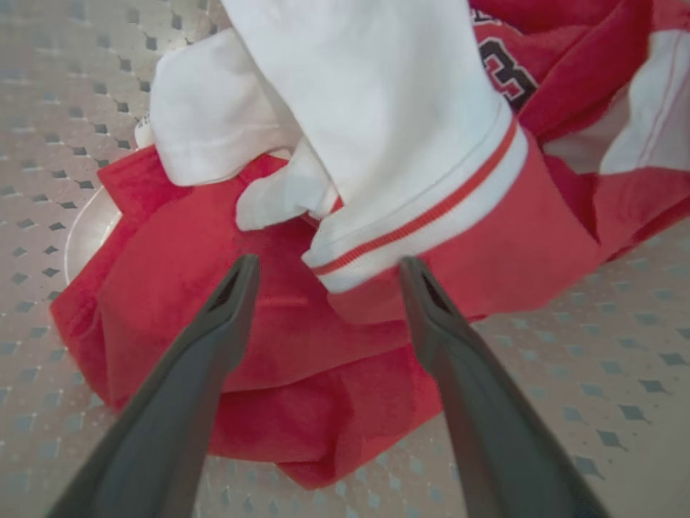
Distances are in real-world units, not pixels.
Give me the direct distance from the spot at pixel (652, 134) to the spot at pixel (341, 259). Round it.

4in.

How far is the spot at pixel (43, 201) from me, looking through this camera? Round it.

5in.

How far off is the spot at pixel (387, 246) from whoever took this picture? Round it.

4in.

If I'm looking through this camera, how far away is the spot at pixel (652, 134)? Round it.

5in.

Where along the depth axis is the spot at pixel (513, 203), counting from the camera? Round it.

4in.

